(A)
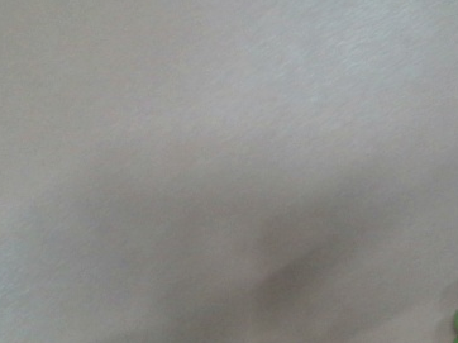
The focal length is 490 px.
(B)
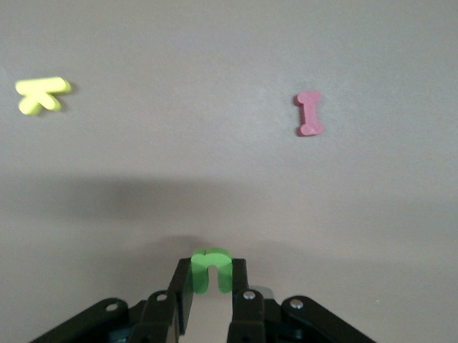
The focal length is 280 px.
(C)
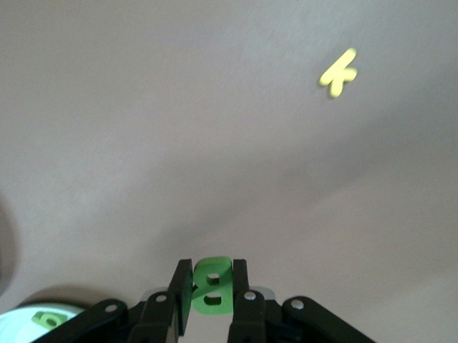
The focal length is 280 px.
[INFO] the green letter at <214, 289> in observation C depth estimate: 15.0 cm
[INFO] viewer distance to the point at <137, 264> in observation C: 28.9 cm
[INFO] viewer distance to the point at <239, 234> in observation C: 27.5 cm
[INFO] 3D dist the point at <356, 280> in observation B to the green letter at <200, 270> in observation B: 14.0 cm
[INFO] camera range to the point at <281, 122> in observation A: 18.0 cm
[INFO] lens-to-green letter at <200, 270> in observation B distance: 15.0 cm
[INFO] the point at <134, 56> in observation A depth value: 18.3 cm
